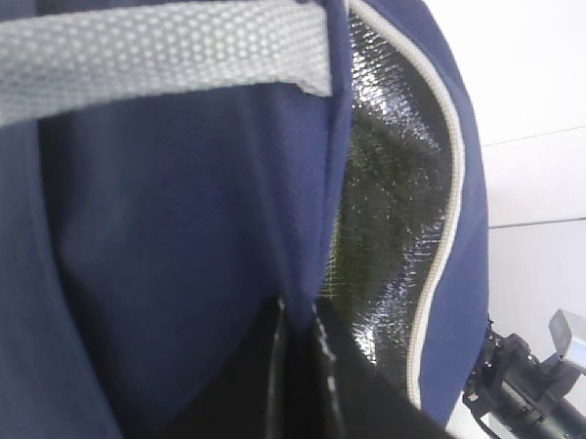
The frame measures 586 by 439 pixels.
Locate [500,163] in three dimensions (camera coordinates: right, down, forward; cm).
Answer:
(40.2, -10.9, 93.9)

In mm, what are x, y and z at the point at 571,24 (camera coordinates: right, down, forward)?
(380, -266, 657)

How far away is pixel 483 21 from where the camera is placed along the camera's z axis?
0.684 metres

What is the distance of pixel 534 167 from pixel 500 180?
73 mm

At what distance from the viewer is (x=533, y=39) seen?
689mm

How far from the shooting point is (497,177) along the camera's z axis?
97.6cm

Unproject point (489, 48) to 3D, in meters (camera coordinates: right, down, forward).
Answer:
(0.293, -0.256, 0.718)

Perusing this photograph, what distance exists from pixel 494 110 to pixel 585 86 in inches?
5.28

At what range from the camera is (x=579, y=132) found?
82.5 centimetres

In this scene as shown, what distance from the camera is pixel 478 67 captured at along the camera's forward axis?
2.475ft

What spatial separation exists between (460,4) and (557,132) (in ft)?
1.037

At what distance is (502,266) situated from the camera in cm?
102.7

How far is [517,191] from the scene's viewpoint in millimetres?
1003

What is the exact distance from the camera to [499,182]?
3.248 ft

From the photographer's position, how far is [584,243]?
964 millimetres
